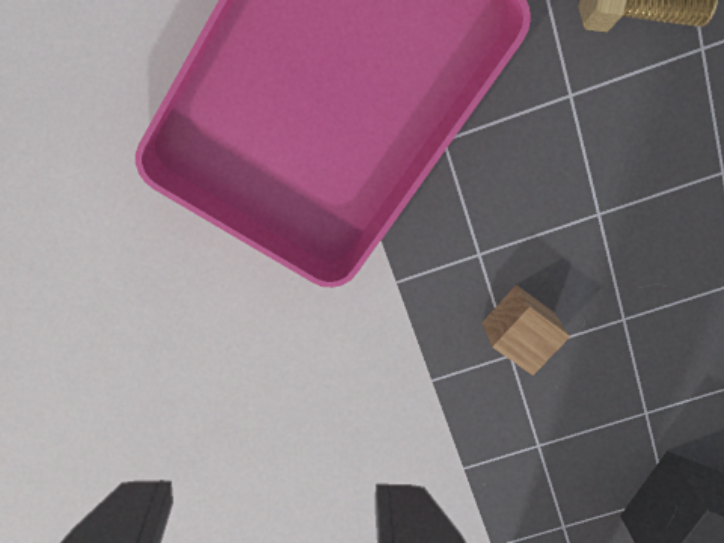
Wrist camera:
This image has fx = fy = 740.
Question: So how far away from us is the cube seen at 525,331 in this picture?
Answer: 13.3 inches

Question: camera to the tray seen at 322,118 distance pls
Answer: 12.6 inches

Question: From where this photo was taken, how far away is the surface at 471,27?
Answer: 12.1 inches

Question: Report the depth value at the surface at 397,377.
Answer: 14.7 inches

Question: In this image, which is closer: the surface at 39,107 or the surface at 113,459?
Answer: the surface at 39,107

Question: How far is the tray seen at 322,118 away from the cube seen at 525,331?
Answer: 5.2 inches

